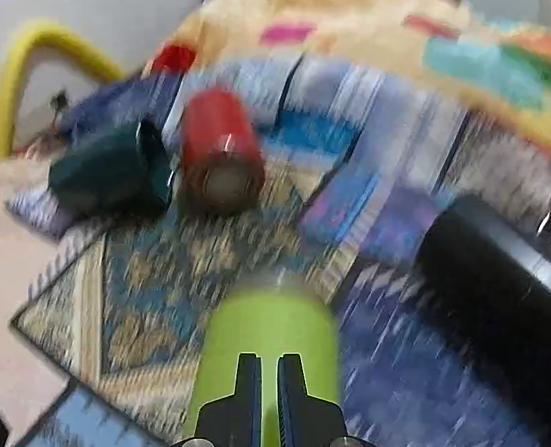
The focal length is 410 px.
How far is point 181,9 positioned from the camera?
1586 mm

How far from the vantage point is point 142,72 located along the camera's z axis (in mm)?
734

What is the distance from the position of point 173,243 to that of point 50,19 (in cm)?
122.7

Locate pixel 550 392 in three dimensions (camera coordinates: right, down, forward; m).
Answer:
(0.135, 0.077, 0.157)

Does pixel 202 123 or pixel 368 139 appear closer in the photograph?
pixel 202 123

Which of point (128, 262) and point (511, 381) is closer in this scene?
point (511, 381)

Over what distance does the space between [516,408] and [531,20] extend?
6.641 ft

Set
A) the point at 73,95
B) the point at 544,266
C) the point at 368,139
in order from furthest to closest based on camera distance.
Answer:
1. the point at 73,95
2. the point at 368,139
3. the point at 544,266

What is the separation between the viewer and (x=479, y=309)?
0.616 feet

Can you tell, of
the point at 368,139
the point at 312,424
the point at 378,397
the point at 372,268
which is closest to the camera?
the point at 312,424

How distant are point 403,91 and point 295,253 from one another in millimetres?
305

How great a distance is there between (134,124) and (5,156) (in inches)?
42.62

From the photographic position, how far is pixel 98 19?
48.90 inches

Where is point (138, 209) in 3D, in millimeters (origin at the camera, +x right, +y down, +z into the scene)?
(-105, -12, 306)

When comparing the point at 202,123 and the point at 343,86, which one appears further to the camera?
the point at 343,86

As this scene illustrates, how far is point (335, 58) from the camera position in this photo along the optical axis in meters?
0.52

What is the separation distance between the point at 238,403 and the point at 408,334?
0.15 meters

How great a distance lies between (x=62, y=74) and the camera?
119.8cm

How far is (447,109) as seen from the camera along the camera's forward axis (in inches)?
18.16

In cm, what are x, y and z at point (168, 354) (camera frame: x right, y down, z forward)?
(-5.9, 7.2, 21.6)

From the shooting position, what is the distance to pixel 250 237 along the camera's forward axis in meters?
0.29

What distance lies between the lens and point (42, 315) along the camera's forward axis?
24.0 cm

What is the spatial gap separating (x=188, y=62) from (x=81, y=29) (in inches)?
31.95
